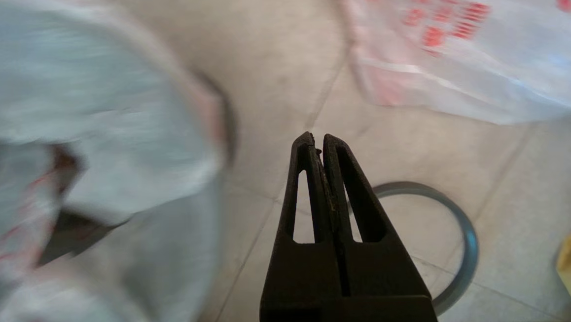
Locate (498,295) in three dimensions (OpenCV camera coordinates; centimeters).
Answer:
(36.4, 23.0, 53.1)

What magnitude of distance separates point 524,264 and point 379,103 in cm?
37.4

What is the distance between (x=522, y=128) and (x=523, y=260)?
0.225 m

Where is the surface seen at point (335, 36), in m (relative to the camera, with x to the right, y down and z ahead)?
(0.066, -0.167, 0.421)

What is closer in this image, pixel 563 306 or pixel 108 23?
pixel 108 23

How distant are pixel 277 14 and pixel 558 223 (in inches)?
21.24

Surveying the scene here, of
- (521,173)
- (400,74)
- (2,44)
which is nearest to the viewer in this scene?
(2,44)

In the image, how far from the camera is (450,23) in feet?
1.122

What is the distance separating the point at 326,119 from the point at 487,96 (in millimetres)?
209

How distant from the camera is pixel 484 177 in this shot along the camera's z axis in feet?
1.543

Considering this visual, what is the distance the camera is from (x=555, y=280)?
52.0cm

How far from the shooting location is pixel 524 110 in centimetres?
40.5

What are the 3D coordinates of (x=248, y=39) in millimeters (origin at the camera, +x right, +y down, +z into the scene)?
(-50, -164, 427)

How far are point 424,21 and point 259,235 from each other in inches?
14.69

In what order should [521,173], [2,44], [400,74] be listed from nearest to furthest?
[2,44] < [400,74] < [521,173]

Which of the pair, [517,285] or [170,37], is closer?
[170,37]

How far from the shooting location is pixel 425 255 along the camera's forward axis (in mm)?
511

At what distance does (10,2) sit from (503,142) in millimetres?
545

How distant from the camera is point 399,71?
0.387 m

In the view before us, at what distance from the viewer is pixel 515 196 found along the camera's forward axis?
47.8 centimetres

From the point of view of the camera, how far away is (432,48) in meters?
0.366

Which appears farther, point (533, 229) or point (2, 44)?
point (533, 229)

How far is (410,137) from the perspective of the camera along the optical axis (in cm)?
45.6
